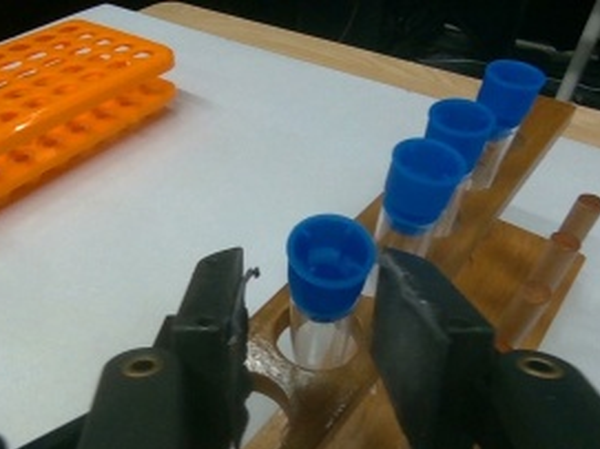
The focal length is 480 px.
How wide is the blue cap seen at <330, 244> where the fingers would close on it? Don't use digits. Thirteen millimetres.
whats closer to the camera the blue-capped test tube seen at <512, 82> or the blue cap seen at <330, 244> The blue cap.
